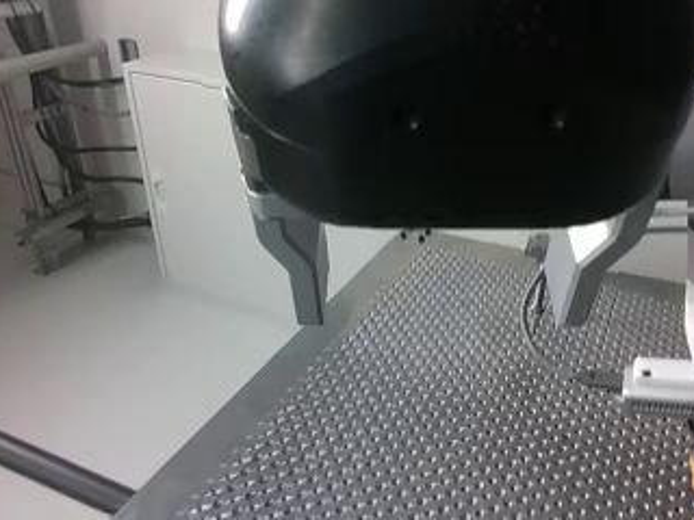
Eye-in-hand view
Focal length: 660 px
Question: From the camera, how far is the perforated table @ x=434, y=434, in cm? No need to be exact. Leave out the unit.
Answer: 65

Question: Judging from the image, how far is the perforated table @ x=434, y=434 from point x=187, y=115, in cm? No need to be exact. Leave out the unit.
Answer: 138

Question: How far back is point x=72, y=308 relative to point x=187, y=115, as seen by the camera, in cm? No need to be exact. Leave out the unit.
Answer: 29

